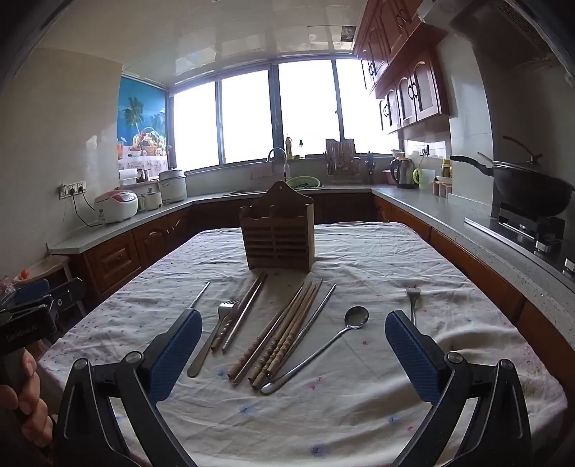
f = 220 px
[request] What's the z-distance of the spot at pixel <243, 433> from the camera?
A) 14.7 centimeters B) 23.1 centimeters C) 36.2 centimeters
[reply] A
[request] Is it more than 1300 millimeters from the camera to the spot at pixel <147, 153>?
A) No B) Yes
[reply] B
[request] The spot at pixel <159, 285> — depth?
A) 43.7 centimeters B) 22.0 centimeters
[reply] A
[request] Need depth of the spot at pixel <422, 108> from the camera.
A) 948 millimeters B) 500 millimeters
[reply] A
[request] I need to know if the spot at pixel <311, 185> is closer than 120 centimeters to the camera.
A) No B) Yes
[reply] A
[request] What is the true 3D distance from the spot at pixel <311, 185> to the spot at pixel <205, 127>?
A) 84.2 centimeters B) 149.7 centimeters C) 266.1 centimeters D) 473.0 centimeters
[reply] B
